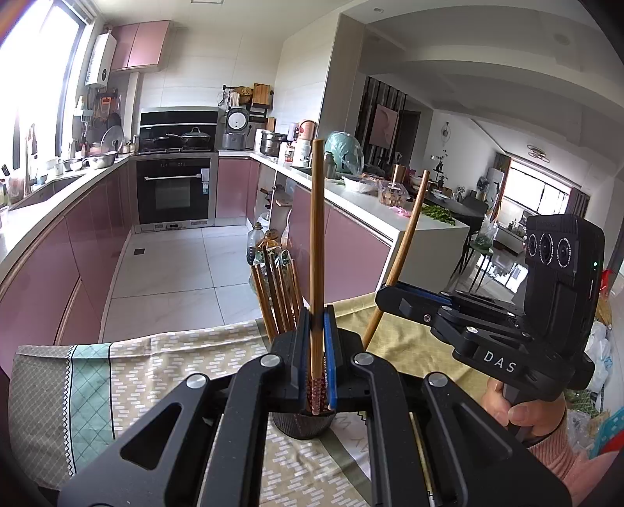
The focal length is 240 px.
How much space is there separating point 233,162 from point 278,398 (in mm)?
2396

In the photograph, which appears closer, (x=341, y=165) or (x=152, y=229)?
(x=341, y=165)

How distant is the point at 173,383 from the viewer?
265mm

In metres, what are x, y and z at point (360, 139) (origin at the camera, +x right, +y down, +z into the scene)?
(0.702, -1.714, 3.345)

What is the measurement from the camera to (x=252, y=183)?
2.256m

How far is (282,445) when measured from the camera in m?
0.227

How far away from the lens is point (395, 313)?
155 millimetres

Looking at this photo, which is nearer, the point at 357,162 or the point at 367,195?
the point at 367,195

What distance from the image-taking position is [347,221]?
101.2 cm

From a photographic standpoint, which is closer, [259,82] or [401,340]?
[401,340]

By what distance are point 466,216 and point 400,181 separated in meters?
1.074

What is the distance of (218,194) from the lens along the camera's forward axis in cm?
223.2

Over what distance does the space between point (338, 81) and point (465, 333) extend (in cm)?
202.4

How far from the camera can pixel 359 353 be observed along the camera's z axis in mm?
82

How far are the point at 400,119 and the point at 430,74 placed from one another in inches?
52.31

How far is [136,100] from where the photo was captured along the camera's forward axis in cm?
165.0

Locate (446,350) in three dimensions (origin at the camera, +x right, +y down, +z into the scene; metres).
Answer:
(0.272, 0.204, 0.414)
